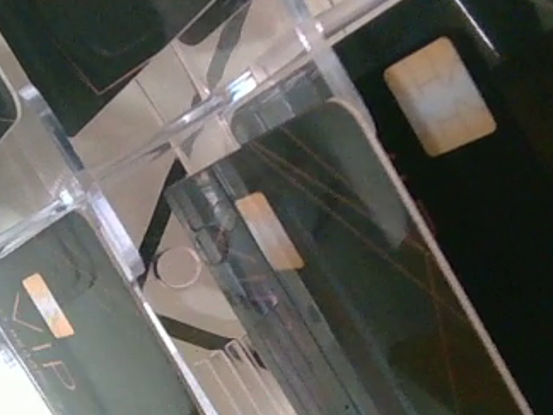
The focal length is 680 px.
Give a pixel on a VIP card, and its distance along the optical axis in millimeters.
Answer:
(81, 342), 100 millimeters

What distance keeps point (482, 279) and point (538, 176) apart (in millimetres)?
14

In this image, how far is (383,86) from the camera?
2.96 inches

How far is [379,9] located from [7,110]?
4.6 centimetres

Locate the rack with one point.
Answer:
(192, 128)

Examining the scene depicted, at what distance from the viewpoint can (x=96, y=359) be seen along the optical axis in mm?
100

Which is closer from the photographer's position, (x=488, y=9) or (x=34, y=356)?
(x=488, y=9)

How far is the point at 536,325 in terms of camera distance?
0.257ft

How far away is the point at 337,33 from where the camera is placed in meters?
0.07

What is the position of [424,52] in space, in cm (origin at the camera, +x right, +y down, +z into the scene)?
(1.5, -1.6, 7.1)

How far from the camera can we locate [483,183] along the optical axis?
2.94 inches

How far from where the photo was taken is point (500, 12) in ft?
0.22

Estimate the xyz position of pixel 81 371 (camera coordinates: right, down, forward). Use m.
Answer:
(-0.031, 0.026, 0.104)

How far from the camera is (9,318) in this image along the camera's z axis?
113 millimetres

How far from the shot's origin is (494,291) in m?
0.08
